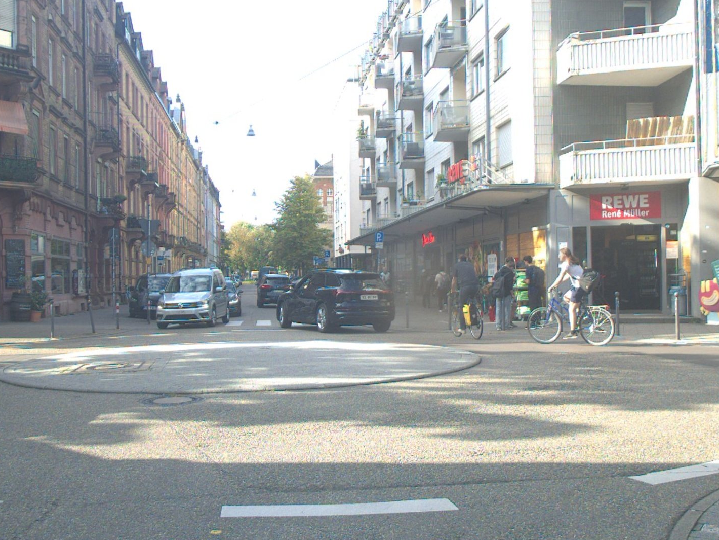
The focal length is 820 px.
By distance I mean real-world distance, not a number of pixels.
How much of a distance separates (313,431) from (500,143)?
2031 cm

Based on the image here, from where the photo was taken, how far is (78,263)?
36746 millimetres

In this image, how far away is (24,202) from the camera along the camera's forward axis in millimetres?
27620

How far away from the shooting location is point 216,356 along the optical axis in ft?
43.7

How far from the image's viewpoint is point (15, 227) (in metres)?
27.9

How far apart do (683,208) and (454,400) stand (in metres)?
15.0

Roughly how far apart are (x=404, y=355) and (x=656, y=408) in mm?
5367

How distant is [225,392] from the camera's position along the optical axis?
10.0 metres

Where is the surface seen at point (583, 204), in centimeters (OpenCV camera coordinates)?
(612, -172, 2267)

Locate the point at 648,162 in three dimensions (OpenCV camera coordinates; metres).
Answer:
(7.46, -2.65, 21.40)

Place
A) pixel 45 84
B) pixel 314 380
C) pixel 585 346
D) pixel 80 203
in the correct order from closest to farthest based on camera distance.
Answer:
1. pixel 314 380
2. pixel 585 346
3. pixel 45 84
4. pixel 80 203

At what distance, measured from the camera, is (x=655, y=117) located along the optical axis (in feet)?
69.6

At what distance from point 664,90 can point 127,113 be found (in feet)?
123

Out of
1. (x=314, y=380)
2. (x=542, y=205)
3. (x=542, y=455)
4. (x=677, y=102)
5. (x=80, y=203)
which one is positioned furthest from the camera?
(x=80, y=203)

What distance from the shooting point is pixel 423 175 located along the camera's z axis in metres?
40.1

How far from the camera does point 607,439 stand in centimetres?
727

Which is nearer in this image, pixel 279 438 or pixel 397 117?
pixel 279 438

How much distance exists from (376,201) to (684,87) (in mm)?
34896

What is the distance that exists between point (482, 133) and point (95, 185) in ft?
69.9

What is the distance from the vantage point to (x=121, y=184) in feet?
164

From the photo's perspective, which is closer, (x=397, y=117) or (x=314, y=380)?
(x=314, y=380)

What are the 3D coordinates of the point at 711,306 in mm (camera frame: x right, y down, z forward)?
(8657, 857, 20505)
